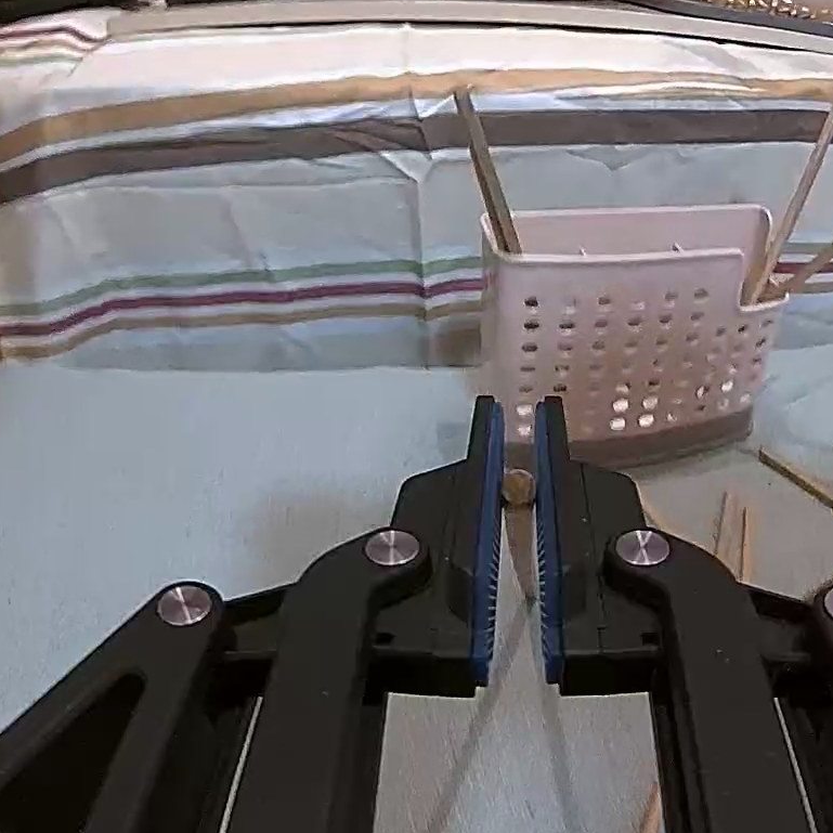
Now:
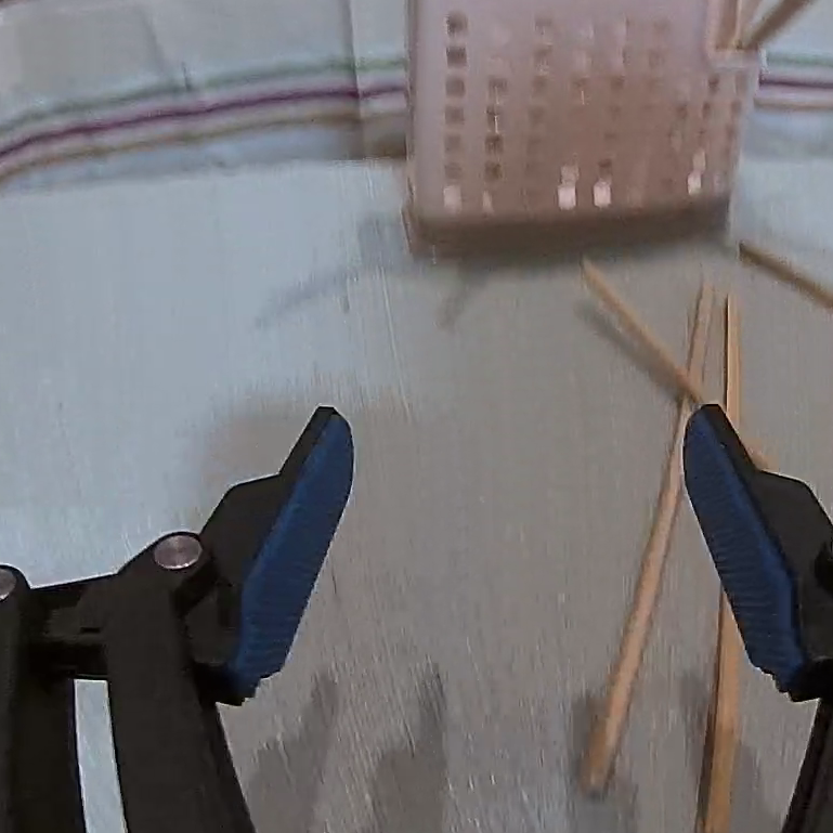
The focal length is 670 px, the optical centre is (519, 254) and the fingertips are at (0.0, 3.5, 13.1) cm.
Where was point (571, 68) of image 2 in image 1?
[625, 330]
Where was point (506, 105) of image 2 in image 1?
[571, 362]
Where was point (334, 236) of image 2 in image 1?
[417, 438]
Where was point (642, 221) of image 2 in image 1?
[680, 434]
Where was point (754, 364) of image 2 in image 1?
[763, 561]
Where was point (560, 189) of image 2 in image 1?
[612, 420]
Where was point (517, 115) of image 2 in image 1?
[580, 368]
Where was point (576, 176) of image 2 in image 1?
[626, 409]
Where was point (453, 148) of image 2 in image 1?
[526, 395]
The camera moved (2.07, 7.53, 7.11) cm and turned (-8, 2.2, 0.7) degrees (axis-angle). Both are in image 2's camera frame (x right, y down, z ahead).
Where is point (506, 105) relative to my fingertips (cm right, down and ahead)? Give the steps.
Same point in image 1: (571, 362)
Lens distortion: small
With the camera's turn undone = (571, 362) rotated by (8, -2.2, -0.7) degrees = (545, 267)
Parallax in y = 267 − 105 = 162 px
Pixels from centre = 267 − 254 = 13 px
Depth = (focal length × move down − pixels from centre × move ahead) / parallax = (670 × 7.53 − 13 × 7.11) / 162 = (5045.1 − 92.43) / 162 = 4952.67 / 162 = 30.6 cm
Right of the camera = (x − centre x) × depth / focal length = (506 − 519) × 30.6 / 670 = -0.6 cm
Down from the camera = (y − centre y) × depth / focal length = (105 − 254) × 30.6 / 670 = -6.8 cm
From the fingertips = (right, down, depth) − fingertips = (-0.6, -6.8, 30.6) − (0.0, 3.5, 13.1) = (-0.6, -10.3, 17.5) cm
Between the fingers? no
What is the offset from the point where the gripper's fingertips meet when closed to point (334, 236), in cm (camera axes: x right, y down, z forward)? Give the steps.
Same point in image 1: (417, 438)
Lens distortion: too large to triangulate
Depth by eye ≈ 34.9 cm
Right of the camera ≈ -9.9 cm
Down from the camera ≈ -0.9 cm
From the fingertips = (right, down, depth) − fingertips = (-9.9, -0.9, 34.9) − (0.0, 3.5, 13.1) = (-9.9, -4.4, 21.8) cm
Between the fingers? no
